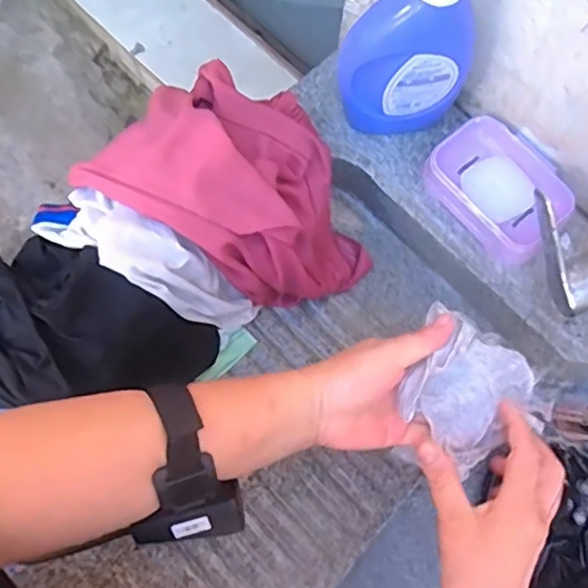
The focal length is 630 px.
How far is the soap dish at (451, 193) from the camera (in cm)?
56.6
